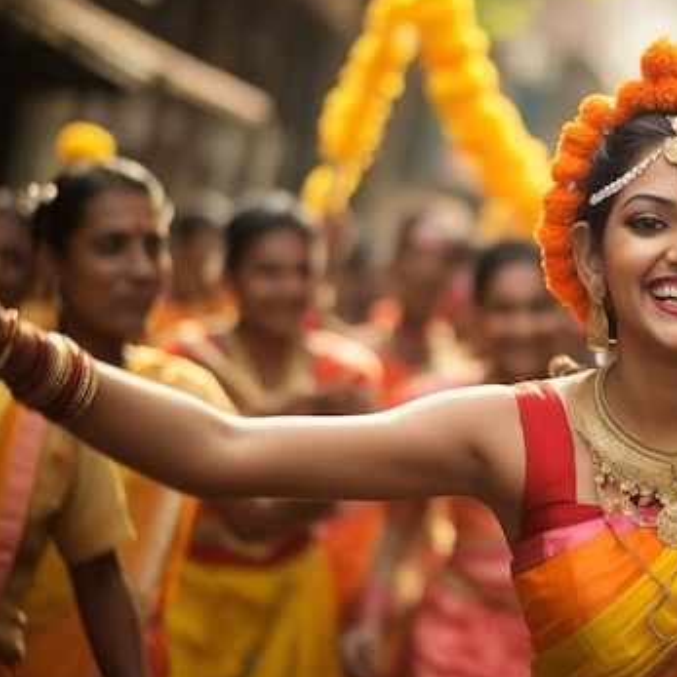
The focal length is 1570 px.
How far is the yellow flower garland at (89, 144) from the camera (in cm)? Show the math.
Opposite edges: (54, 144), (117, 145)
Physical size ≈ 30.3 cm
Size in the image = √((117 − 54)² + (145 − 144)²) = 63 px
Depth = focal length × physical size / size in the image = 1570 × 30.3 / 63 = 755.1 cm
